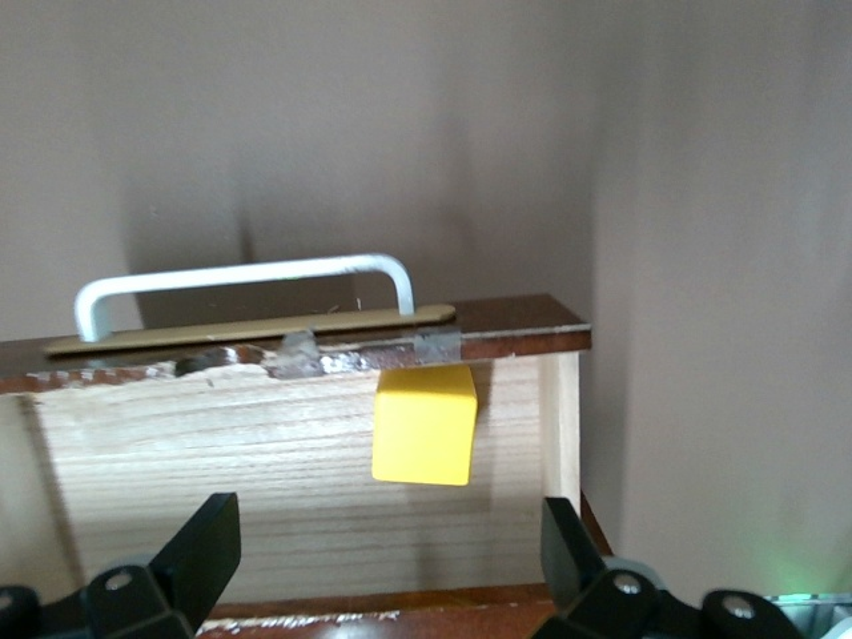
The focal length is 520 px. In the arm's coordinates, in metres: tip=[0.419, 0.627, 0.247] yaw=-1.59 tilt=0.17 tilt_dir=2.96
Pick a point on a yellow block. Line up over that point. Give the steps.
Yellow block: at (426, 426)
Spot straight below the gripper: (410, 389)
Gap right in the image ≈ 0.007 m
Gap up in the image ≈ -0.019 m
Image right, in the arm's axes = (cos(yaw), sin(yaw)) = (cos(-1.59), sin(-1.59)) = (-0.019, -1.000)
Image up, in the arm's axes = (-sin(yaw), cos(yaw)) = (1.000, -0.019)
Move = gap right · image right + gap up · image up = 0.007 · (-0.019, -1.000) + (-0.019) · (1.000, -0.019) = (-0.019, -0.007) m
New position = tip + move = (0.419, 0.627) + (-0.019, -0.007) = (0.400, 0.620) m
Distance to move = √((-0.019)² + (-0.007)²) = 0.02025 m
Lined up before the move (within 0.02 m)? 0.02025 ≥ 0.02, so no
